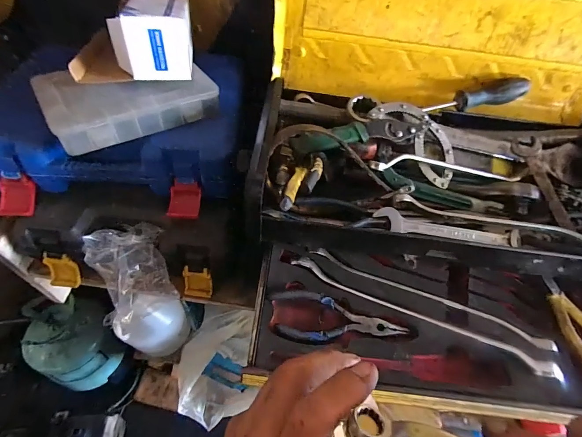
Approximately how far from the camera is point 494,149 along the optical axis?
0.433m

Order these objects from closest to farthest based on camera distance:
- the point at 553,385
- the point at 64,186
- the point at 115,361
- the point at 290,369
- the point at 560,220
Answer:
the point at 290,369, the point at 553,385, the point at 560,220, the point at 64,186, the point at 115,361

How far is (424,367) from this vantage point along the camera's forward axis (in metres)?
0.346

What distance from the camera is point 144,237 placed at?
439 mm

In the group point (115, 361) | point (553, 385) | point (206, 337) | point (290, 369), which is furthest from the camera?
point (115, 361)

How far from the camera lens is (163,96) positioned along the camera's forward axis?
41.0cm

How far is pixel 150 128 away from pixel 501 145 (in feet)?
1.533

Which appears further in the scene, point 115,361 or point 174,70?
point 115,361

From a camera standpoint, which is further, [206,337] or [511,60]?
[206,337]

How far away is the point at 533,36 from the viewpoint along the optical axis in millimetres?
430

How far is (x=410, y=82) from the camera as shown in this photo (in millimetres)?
488

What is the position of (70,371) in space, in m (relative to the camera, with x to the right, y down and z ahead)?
(-0.685, 0.473, 1.001)

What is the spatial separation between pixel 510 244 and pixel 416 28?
306mm

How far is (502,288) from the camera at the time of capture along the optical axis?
0.392 m

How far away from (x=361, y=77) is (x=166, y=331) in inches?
27.79

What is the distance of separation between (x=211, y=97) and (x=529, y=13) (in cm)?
42.3

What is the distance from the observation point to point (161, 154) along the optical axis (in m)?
0.416

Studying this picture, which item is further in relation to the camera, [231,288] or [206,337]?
[206,337]

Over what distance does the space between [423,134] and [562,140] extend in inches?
8.26

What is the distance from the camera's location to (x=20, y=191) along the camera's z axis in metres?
0.419

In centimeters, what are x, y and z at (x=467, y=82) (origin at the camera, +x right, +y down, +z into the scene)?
(26.5, -20.4, 48.4)

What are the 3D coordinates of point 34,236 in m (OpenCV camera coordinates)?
(-0.342, 0.024, 0.430)

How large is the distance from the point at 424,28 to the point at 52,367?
4.157 feet
